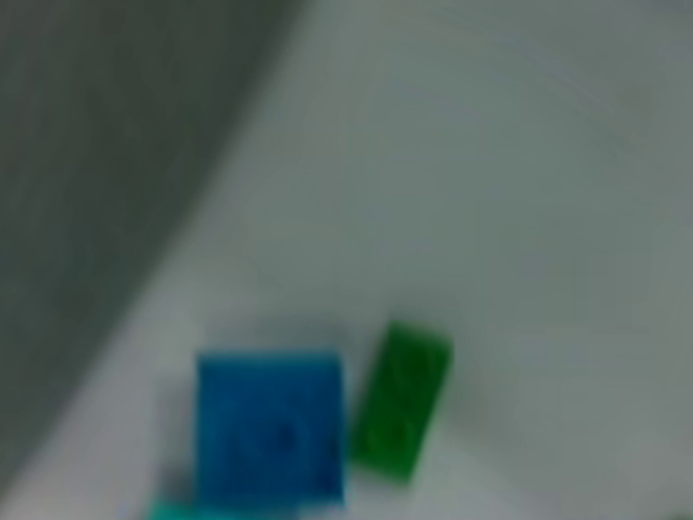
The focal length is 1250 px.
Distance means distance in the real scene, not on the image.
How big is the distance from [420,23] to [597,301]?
0.079 m

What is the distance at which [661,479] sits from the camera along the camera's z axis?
27.4 centimetres

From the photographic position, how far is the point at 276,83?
0.297m

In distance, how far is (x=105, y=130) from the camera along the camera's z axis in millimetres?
215

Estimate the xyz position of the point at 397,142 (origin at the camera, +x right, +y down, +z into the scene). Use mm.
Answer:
(12, -28, 294)

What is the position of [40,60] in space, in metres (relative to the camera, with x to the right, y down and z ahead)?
(-0.044, -0.029, 0.182)

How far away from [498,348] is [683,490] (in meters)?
0.050

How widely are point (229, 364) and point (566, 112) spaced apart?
0.100 m

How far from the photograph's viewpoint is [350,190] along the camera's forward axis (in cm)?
29.1

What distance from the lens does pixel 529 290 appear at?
0.934ft

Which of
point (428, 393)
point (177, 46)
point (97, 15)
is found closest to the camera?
point (97, 15)

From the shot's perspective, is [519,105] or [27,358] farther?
[519,105]

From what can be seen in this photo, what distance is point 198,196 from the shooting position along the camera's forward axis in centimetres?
28.6

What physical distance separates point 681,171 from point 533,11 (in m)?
0.053

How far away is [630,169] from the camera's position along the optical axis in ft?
0.957

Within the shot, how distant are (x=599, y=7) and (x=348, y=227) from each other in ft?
0.270

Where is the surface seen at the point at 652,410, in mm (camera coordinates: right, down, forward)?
(68, 33, 278)

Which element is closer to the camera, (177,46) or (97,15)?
(97,15)

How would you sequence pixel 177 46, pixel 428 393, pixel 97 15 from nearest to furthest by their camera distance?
1. pixel 97 15
2. pixel 177 46
3. pixel 428 393

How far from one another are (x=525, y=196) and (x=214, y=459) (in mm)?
93

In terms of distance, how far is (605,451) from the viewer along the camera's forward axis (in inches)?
10.84

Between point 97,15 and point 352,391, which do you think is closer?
point 97,15

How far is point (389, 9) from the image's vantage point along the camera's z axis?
30.2 cm
